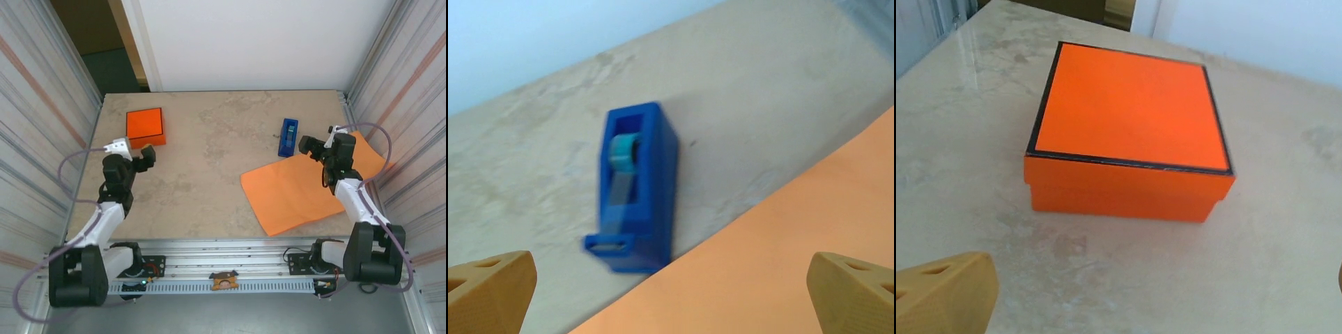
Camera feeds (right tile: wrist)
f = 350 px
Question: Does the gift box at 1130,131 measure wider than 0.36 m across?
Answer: no

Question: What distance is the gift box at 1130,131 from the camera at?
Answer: It's 26.2 cm away.

